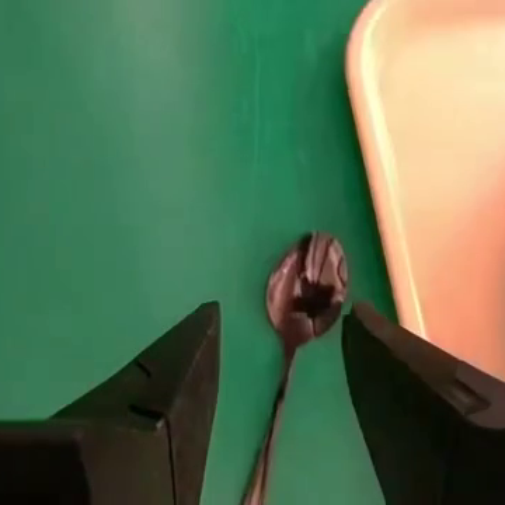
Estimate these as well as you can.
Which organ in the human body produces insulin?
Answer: The pancreas
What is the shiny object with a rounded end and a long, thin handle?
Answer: A spoon
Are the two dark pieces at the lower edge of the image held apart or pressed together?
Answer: Held apart
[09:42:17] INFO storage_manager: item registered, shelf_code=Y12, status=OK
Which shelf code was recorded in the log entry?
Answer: The recorded shelf code was Y12.
The spoon at 302,309 is on the left or the right of the end effector? Tell me briefly.
Answer: Right, judging by the image.
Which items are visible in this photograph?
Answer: A spoon, a pink tray-like object, black gripper fingers and a green surface
